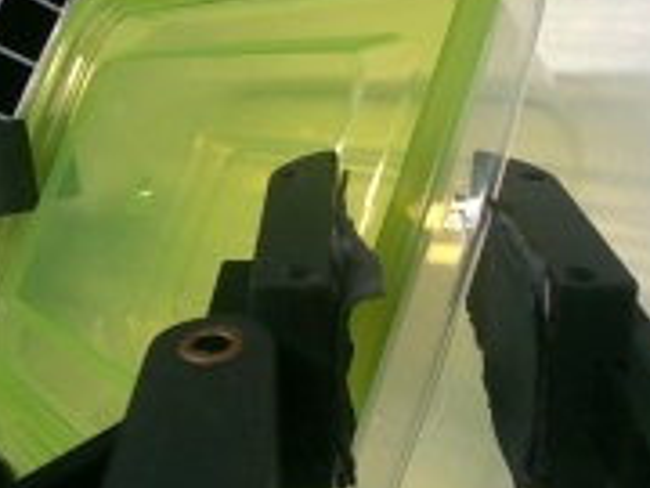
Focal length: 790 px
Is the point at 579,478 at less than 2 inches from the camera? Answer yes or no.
No.
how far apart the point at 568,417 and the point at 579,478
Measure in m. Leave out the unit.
0.007
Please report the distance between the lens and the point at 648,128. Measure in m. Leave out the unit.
0.338
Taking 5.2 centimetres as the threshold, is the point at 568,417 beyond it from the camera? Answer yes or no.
Yes.
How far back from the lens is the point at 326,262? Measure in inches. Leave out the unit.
3.2
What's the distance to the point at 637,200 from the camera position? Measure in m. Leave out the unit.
0.332
